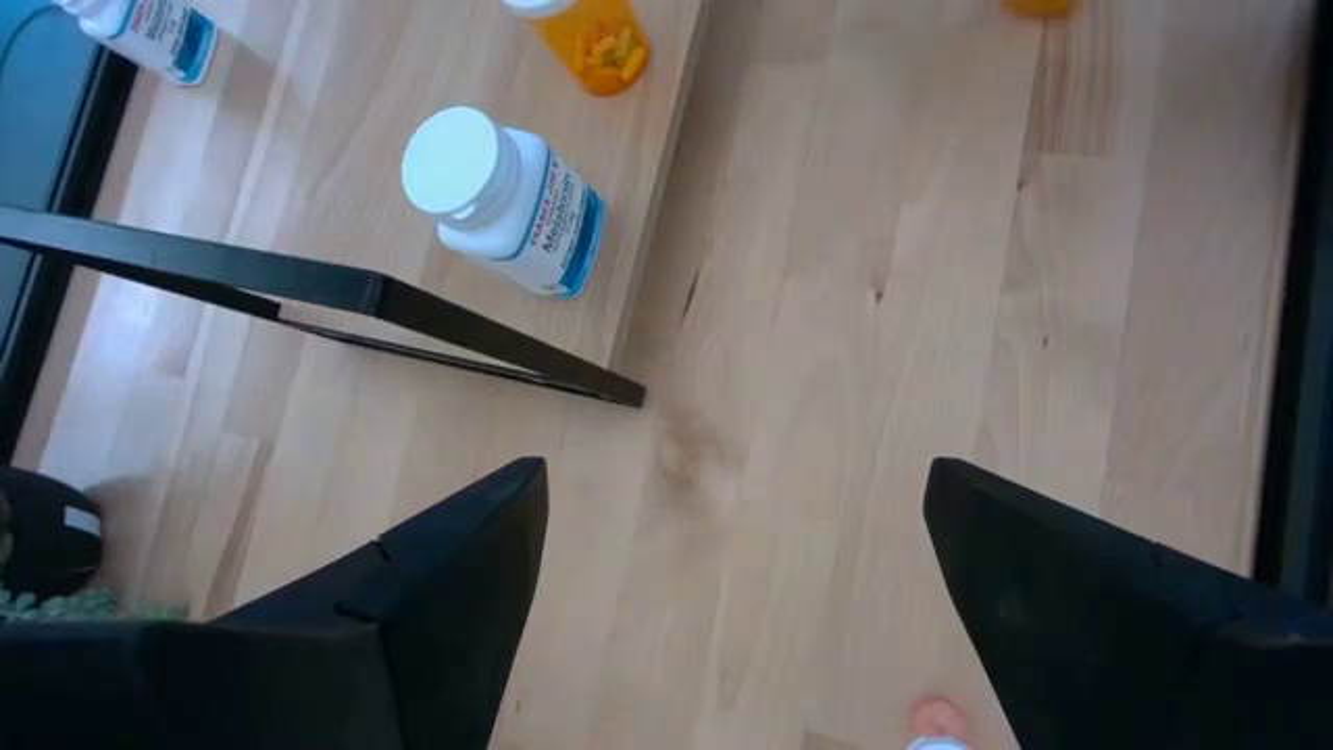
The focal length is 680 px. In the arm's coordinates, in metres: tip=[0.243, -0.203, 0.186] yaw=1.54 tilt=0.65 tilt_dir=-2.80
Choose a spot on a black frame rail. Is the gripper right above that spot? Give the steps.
Black frame rail: pixel (215, 271)
Going straight down, the gripper lands at: (820, 534)
Error right in the image ≈ -0.144 m
Error up in the image ≈ 0.066 m
Image right, in the arm's axes = (cos(yaw), sin(yaw)) = (cos(1.54), sin(1.54)) = (0.031, 1.000)
Image up, in the arm's axes = (-sin(yaw), cos(yaw)) = (-1.000, 0.031)
Move = error right × image right + error up × image up = -0.144 × (0.031, 1.000) + 0.066 × (-1.000, 0.031) = (-0.070, -0.142) m
New position = tip + move = (0.243, -0.203) + (-0.070, -0.142) = (0.173, -0.345) m
Distance to move = √((-0.070)² + (-0.142)²) = 0.158 m
Lined up (within 0.02 m)? 0.158 ≥ 0.02, so no
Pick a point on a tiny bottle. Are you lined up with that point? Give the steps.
Tiny bottle: pixel (590, 34)
Going straight down, the gripper lands at: (820, 534)
Error right in the image ≈ -0.075 m
Error up in the image ≈ 0.199 m
Image right, in the arm's axes = (cos(yaw), sin(yaw)) = (cos(1.54), sin(1.54)) = (0.031, 1.000)
Image up, in the arm's axes = (-sin(yaw), cos(yaw)) = (-1.000, 0.031)
Move = error right × image right + error up × image up = -0.075 × (0.031, 1.000) + 0.199 × (-1.000, 0.031) = (-0.201, -0.069) m
New position = tip + move = (0.243, -0.203) + (-0.201, -0.069) = (0.042, -0.272) m
Distance to move = √((-0.201)² + (-0.069)²) = 0.213 m
Lined up (within 0.02 m)? 0.213 ≥ 0.02, so no
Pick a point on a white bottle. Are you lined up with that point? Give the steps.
White bottle: pixel (511, 205)
Going straight down, the gripper lands at: (820, 534)
Error right in the image ≈ -0.094 m
Error up in the image ≈ 0.112 m
Image right, in the arm's axes = (cos(yaw), sin(yaw)) = (cos(1.54), sin(1.54)) = (0.031, 1.000)
Image up, in the arm's axes = (-sin(yaw), cos(yaw)) = (-1.000, 0.031)
Move = error right × image right + error up × image up = -0.094 × (0.031, 1.000) + 0.112 × (-1.000, 0.031) = (-0.115, -0.091) m
New position = tip + move = (0.243, -0.203) + (-0.115, -0.091) = (0.128, -0.294) m
Distance to move = √((-0.115)² + (-0.091)²) = 0.147 m
Lined up (within 0.02 m)? 0.147 ≥ 0.02, so no
